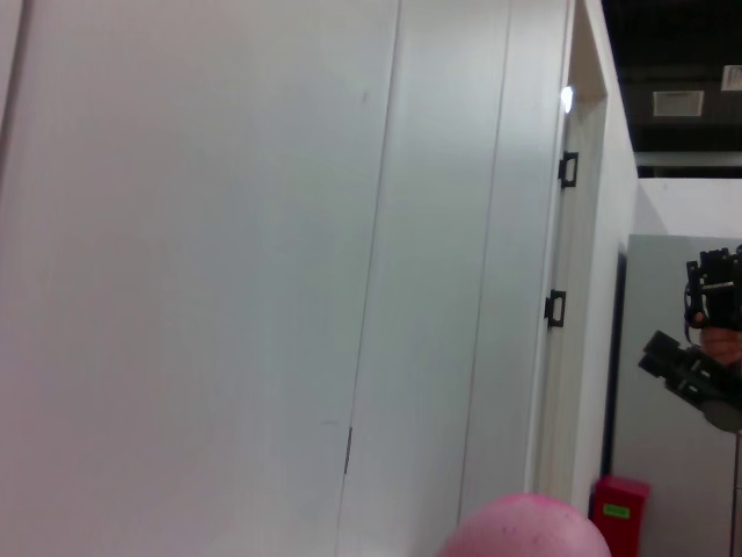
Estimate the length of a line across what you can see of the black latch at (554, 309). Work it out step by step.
Physical size ≈ 12.9 cm
Edges: (554, 326), (556, 291)
Size in pixels = √((556 − 554)² + (326 − 291)²) = 35 px
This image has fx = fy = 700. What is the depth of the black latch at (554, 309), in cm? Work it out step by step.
Depth = focal length × physical size ÷ size in pixels = 700 × 12.9 ÷ 35 = 258.0 cm
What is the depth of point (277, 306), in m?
0.56
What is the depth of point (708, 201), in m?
3.50
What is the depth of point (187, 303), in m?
0.46
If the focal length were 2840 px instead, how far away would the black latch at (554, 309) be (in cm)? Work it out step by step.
Depth = focal length × physical size ÷ size in pixels = 2840 × 12.9 ÷ 35 = 1046.7 cm
